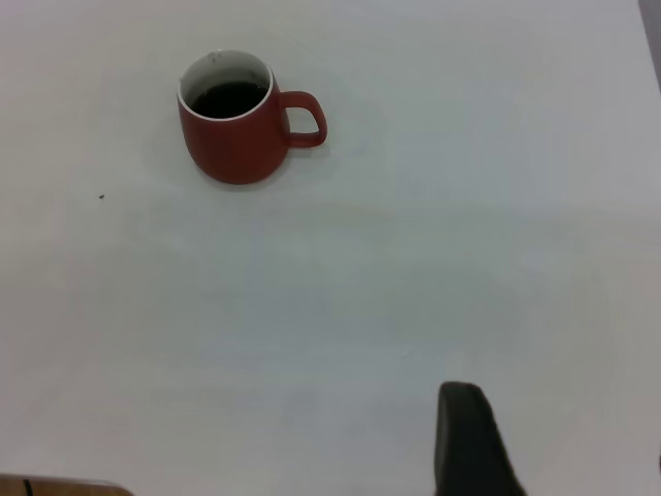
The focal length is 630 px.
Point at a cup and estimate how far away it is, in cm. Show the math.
Location: (234, 129)
Edge pixels: (208, 53), (277, 166)
Size in pixels = √((277 - 208)² + (166 - 53)²) = 132 px
Physical size ≈ 11.6 cm
Depth = focal length × physical size / size in pixels = 630 × 11.6 / 132 = 55.4 cm
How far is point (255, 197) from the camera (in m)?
0.57
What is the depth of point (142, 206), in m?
0.57
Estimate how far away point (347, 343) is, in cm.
50.3
